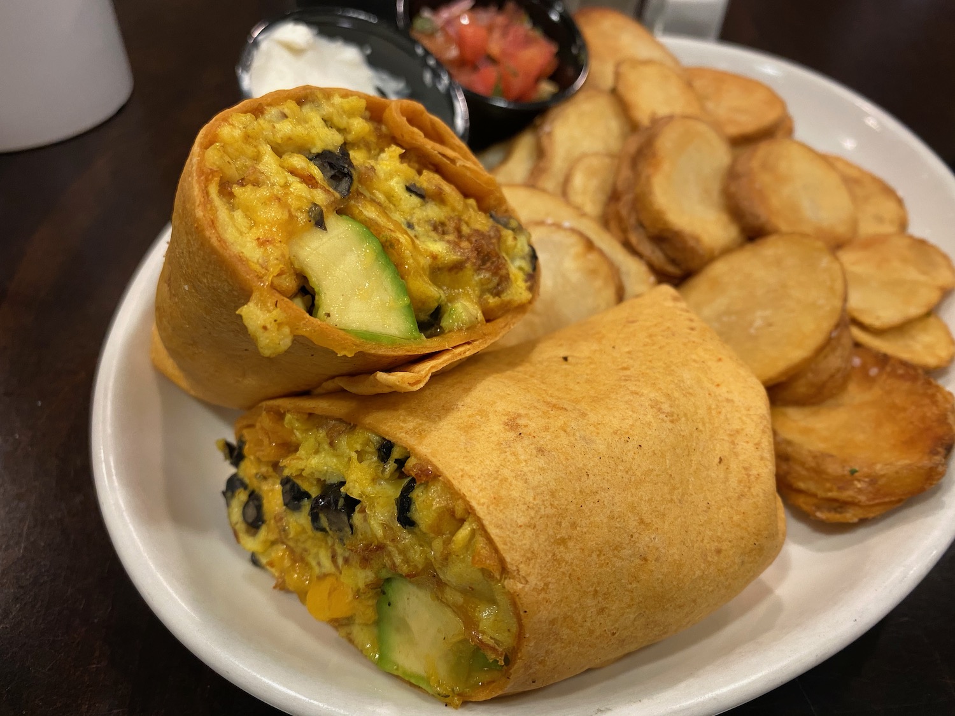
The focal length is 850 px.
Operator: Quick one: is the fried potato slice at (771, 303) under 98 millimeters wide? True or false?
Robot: true
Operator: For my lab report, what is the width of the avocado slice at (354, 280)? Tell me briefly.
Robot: Measured across, the avocado slice at (354, 280) comes to 18 millimeters.
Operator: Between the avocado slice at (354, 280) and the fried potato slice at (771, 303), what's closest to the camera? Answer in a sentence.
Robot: Between the avocado slice at (354, 280) and the fried potato slice at (771, 303), the one closer to the camera is the avocado slice.
